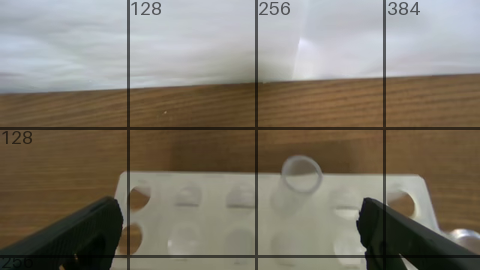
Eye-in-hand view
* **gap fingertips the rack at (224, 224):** 4.6 cm
